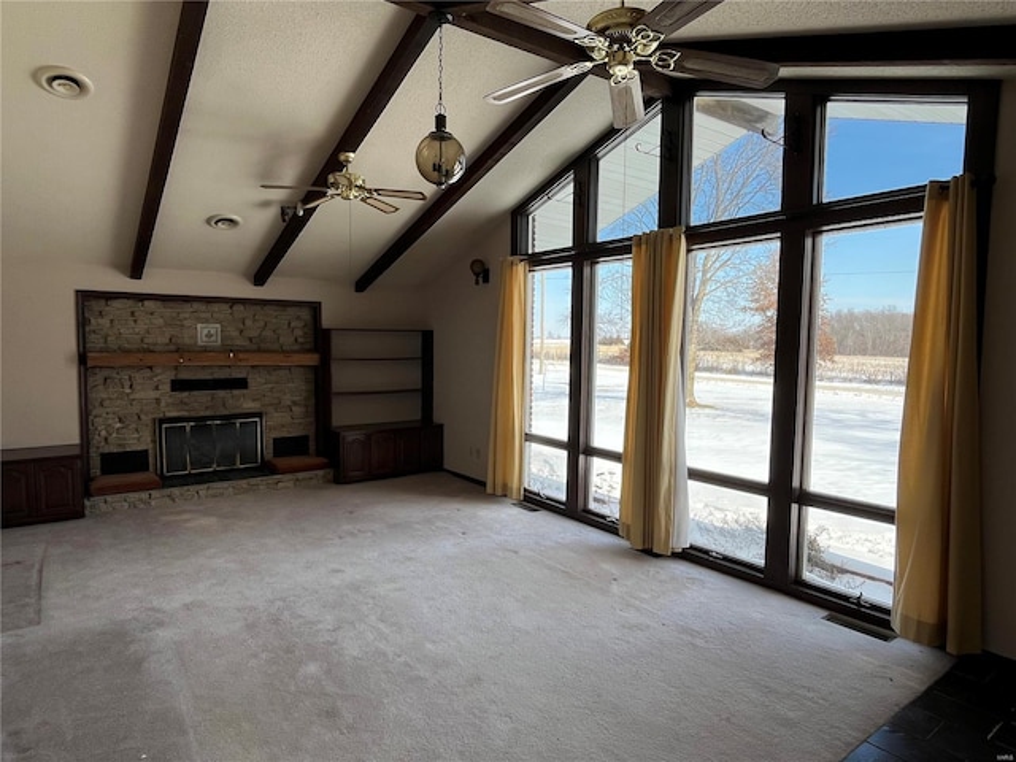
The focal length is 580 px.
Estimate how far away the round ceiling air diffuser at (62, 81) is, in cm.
339.6
